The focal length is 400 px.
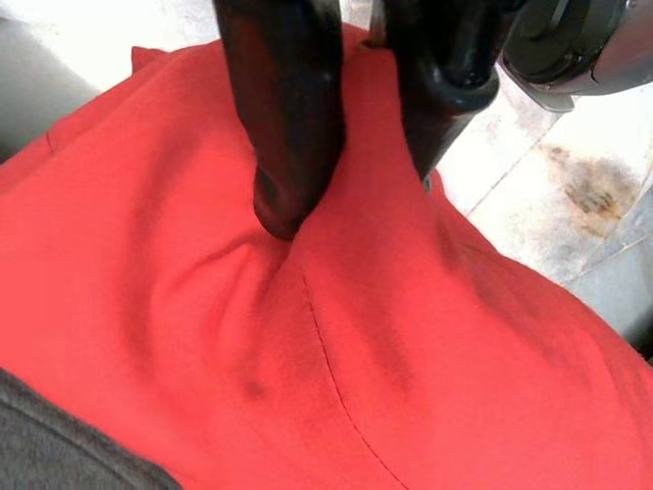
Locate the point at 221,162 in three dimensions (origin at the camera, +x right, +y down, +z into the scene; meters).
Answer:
(-0.025, -0.019, 0.092)

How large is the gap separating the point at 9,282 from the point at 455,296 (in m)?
0.092

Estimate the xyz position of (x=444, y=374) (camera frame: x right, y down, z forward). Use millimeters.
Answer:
(19, 22, 67)

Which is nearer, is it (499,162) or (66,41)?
(66,41)

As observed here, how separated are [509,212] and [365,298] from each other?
2.182 ft

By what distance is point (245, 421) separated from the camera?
3.10 inches

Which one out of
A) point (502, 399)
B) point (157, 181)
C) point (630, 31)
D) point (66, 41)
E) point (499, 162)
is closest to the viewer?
point (502, 399)

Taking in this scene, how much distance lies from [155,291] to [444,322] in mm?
62

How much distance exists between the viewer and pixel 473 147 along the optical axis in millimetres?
606

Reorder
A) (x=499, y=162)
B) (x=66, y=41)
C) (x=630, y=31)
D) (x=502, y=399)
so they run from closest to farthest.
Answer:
(x=502, y=399), (x=630, y=31), (x=66, y=41), (x=499, y=162)

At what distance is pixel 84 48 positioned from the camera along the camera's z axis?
0.427 m

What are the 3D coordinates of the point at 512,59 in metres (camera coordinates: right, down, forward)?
(0.128, -0.129, 0.279)

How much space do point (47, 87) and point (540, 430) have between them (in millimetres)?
532

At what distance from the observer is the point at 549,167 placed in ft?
2.147

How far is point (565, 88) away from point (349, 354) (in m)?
0.283

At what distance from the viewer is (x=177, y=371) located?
0.087 m

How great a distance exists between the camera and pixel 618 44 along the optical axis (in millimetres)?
223

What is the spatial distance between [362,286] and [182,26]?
492 millimetres

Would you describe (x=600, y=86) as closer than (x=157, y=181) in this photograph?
No

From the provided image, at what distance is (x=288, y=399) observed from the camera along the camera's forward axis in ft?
0.236

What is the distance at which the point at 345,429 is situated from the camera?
0.067 m

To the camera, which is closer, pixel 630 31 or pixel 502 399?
pixel 502 399

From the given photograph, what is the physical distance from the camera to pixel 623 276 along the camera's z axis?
766mm
